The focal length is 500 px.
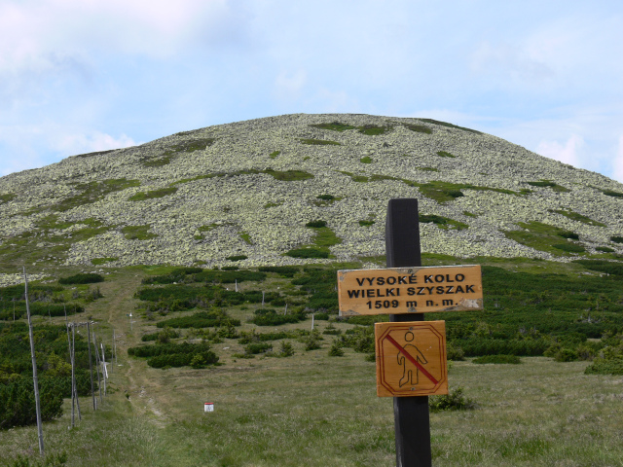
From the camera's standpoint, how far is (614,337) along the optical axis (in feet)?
103

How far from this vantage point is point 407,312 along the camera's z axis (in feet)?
20.1

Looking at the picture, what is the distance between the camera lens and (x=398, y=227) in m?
6.35

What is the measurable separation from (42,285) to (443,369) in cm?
5939

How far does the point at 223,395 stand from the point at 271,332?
17.3 metres

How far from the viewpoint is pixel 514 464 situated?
7.84 m

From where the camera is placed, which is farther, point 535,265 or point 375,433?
point 535,265

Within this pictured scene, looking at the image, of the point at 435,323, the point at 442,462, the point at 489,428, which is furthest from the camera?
the point at 489,428

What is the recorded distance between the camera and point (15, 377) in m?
24.1

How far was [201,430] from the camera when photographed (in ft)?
44.0

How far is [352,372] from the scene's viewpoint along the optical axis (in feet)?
85.0

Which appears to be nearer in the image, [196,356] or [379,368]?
[379,368]

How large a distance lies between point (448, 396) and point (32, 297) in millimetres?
48095

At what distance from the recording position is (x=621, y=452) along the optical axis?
7.79 meters

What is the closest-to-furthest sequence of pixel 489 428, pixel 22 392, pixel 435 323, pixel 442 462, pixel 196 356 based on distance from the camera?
pixel 435 323
pixel 442 462
pixel 489 428
pixel 22 392
pixel 196 356

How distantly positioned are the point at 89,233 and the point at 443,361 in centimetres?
8082

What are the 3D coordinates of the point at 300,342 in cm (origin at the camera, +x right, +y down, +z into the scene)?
(-79, 770, 3522)

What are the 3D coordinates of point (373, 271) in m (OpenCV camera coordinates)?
(0.75, 0.47, 6.06)

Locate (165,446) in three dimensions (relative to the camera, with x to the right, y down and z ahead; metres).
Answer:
(-3.37, 4.92, 11.59)

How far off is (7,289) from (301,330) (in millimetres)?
35991

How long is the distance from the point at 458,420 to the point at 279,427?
4.69 m

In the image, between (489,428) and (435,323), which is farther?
(489,428)

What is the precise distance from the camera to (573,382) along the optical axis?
59.7 feet
